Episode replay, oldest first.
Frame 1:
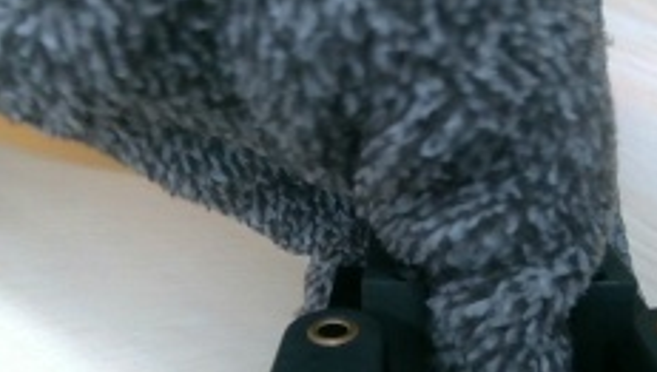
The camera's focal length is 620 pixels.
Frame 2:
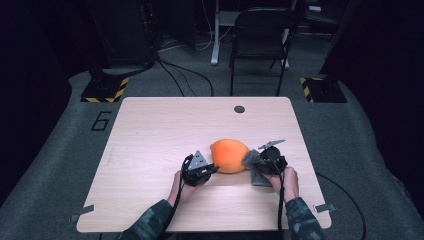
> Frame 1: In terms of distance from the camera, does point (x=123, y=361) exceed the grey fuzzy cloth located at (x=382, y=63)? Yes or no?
yes
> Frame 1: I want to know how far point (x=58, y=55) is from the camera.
~8.0 cm
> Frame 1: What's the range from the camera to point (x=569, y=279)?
~7.2 cm
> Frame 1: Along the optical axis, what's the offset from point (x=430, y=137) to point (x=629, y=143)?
~7.4 cm
